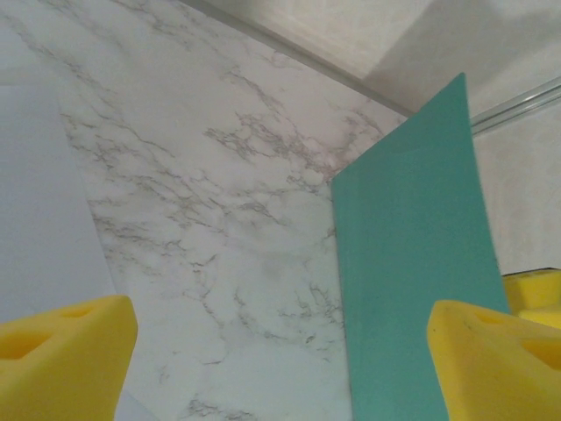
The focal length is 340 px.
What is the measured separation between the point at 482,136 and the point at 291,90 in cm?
50.6

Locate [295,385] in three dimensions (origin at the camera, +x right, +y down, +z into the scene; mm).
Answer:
(18, 187, 362)

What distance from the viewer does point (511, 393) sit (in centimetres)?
6.2

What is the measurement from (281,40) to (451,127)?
0.328 m

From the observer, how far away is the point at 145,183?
326 millimetres

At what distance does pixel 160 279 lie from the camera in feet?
1.018

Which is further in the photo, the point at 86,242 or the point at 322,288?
the point at 322,288

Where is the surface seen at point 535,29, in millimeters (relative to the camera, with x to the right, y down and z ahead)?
(383, -269, 509)

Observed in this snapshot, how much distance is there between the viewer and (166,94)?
0.366 m

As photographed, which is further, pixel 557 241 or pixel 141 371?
pixel 557 241

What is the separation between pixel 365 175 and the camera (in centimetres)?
39.0

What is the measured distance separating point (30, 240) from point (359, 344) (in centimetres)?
33.7

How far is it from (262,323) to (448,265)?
7.52 inches

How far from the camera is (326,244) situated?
17.52 inches

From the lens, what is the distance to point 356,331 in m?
0.397

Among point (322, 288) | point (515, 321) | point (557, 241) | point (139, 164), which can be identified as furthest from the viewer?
point (557, 241)

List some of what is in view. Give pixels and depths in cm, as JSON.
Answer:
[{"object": "folder", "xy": [403, 272], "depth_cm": 32.1}]

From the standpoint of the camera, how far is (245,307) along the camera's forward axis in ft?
1.158
